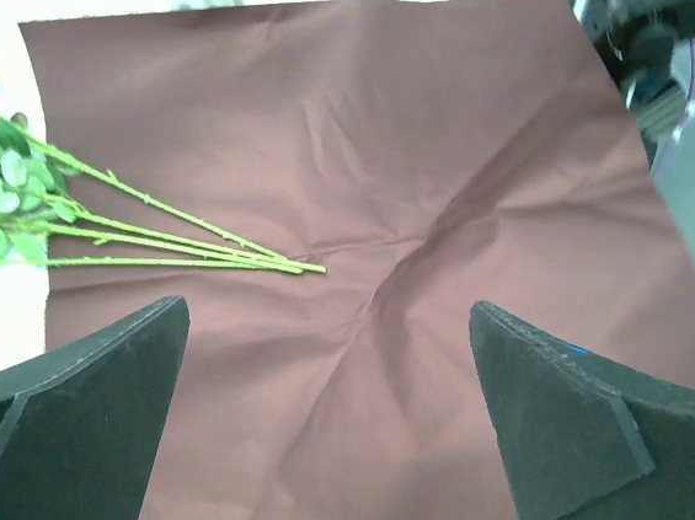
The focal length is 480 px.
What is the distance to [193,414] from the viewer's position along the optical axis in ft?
1.362

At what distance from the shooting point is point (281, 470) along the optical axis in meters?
0.414

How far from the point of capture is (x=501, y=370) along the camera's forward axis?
0.123 meters

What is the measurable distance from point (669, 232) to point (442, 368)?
0.907ft

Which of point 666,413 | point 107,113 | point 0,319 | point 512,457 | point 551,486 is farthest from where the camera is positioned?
point 107,113

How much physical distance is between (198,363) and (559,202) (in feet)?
1.244

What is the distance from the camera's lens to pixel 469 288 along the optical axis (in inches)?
18.22

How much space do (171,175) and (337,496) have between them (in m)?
0.328

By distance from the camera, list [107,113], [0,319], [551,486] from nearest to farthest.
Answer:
[551,486]
[0,319]
[107,113]

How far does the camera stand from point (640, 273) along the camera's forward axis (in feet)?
1.586

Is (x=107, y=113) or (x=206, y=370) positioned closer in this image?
(x=206, y=370)

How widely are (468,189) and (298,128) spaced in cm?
17.9

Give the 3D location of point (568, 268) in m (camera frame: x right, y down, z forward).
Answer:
(0.216, 0.008, 0.476)

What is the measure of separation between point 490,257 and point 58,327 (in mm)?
403

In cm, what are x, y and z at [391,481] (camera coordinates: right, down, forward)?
(3.8, 19.1, 42.0)

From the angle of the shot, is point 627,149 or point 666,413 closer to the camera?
point 666,413

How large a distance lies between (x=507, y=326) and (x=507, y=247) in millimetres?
375

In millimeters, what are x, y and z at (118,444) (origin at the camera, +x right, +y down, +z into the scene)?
(-49, 39, 102)

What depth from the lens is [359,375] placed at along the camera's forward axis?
0.436m

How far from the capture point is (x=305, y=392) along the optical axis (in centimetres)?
42.9

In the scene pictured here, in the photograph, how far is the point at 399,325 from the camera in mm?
448

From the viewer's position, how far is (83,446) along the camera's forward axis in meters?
0.087

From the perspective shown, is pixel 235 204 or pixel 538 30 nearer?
pixel 235 204
